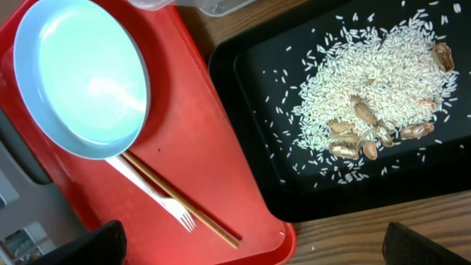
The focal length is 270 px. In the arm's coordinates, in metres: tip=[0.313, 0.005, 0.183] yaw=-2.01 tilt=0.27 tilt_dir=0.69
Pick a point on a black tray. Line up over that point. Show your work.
Black tray: at (458, 169)
Where the gripper would land: (301, 113)
Offset right in the image ≈ 0.146 m
Offset up in the image ≈ -0.043 m
Image right, in the arm's axes = (cos(yaw), sin(yaw)) = (cos(-2.01), sin(-2.01)) = (-0.425, -0.905)
Image up, in the arm's axes = (-sin(yaw), cos(yaw)) = (0.905, -0.425)
Move = offset right × image right + offset up × image up = 0.146 × (-0.425, -0.905) + (-0.043) × (0.905, -0.425) = (-0.101, -0.114) m
Target = tip + move = (0.313, 0.005) + (-0.101, -0.114) = (0.212, -0.109) m
Distance to move = √((-0.101)² + (-0.114)²) = 0.152 m
Lined up to begin with (within 0.02 m)? 0.152 ≥ 0.02, so no
